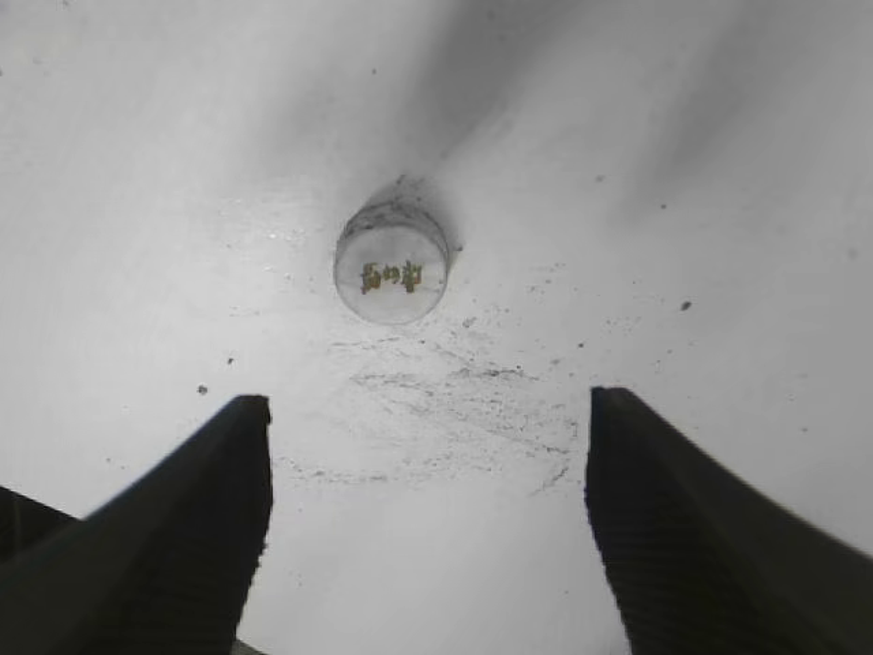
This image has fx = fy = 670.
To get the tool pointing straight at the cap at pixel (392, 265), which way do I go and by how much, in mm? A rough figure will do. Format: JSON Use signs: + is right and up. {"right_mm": -9, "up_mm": 13}
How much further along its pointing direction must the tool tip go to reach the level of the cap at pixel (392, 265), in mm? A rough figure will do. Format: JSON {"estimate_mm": 55}
